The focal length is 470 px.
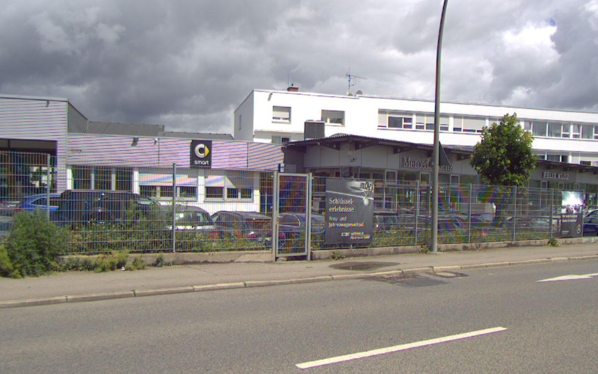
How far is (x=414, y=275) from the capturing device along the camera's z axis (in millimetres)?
10090

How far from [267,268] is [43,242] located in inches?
170

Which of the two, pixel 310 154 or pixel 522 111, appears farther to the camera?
pixel 522 111

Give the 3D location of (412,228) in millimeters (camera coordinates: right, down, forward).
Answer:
(3432, 1226, 14617)

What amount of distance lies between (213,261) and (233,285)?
91.5 inches

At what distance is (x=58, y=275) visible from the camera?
8070 millimetres

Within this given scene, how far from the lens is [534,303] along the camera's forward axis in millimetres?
7351

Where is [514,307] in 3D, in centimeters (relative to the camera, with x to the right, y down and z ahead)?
(315, 171, 713)

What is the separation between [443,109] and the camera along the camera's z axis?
47703 mm

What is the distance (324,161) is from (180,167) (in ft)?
29.5

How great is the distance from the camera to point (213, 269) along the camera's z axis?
9261 mm

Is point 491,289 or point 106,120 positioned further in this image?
point 106,120

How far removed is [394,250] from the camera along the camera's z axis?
45.4ft

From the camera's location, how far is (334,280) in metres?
8.97

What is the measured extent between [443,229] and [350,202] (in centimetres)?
443

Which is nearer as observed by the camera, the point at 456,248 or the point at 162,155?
the point at 456,248

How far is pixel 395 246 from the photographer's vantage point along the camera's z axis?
13.9 meters

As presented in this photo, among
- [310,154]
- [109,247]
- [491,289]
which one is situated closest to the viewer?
[491,289]

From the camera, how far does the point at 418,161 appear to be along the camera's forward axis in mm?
32942

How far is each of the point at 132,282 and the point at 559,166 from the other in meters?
48.1

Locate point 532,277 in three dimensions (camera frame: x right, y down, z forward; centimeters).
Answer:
(481, 179, 1005)

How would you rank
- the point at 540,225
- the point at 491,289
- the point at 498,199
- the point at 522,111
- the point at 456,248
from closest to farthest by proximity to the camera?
the point at 491,289, the point at 456,248, the point at 540,225, the point at 498,199, the point at 522,111

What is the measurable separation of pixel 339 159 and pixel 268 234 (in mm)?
17986
